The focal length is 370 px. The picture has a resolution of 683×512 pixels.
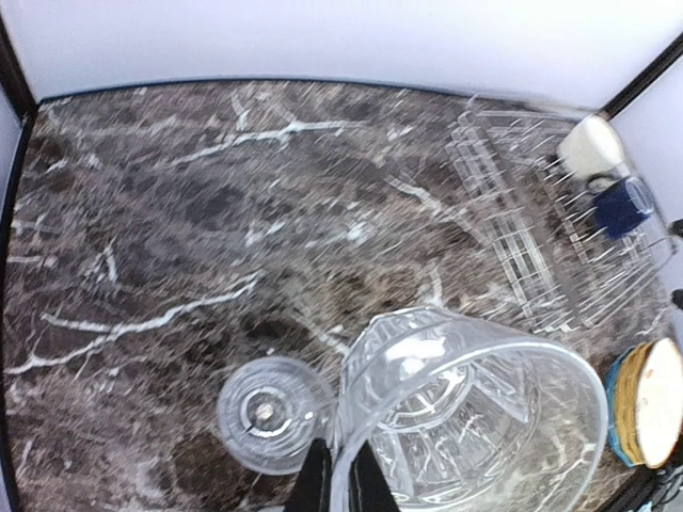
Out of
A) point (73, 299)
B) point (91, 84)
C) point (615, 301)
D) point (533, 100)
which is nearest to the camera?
point (73, 299)

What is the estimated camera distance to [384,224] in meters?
0.42

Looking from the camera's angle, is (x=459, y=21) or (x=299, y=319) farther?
(x=459, y=21)

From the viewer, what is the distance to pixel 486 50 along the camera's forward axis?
513mm

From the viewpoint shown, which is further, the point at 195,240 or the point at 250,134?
the point at 250,134

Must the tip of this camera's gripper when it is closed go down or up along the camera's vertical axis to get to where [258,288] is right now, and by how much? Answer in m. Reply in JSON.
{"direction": "up", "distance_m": 0.023}

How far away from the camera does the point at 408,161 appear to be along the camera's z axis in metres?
0.47

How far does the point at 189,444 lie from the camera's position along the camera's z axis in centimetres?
28.0

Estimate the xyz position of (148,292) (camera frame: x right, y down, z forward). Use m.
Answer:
(-0.177, 0.034, 0.322)

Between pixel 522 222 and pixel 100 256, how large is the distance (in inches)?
21.54

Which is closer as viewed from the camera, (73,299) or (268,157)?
(73,299)

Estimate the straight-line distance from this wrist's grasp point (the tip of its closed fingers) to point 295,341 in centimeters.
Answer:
25.6

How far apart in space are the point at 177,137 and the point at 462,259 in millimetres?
378

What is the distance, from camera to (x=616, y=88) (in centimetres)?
63.1

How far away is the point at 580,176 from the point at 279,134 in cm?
51.2

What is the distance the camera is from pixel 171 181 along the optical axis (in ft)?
1.22

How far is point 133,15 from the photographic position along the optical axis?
33.5cm

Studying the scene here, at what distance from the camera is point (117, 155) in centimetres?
36.5

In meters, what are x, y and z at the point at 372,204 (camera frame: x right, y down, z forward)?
(0.048, -0.063, 0.430)

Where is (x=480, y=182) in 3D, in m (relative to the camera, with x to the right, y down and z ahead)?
(0.216, -0.108, 0.498)

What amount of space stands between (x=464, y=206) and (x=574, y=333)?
0.25 m

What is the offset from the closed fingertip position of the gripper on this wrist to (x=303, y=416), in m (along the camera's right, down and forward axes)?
(-0.030, 0.094, 0.226)

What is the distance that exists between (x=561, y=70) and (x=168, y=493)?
0.90 m

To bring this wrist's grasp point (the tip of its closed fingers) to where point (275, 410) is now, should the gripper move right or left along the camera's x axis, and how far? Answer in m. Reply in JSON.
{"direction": "left", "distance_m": 0.055}

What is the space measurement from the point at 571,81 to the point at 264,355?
31.06 inches

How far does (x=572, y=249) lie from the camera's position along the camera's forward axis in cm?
51.2

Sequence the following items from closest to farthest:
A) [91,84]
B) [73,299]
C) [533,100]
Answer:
[73,299] < [91,84] < [533,100]
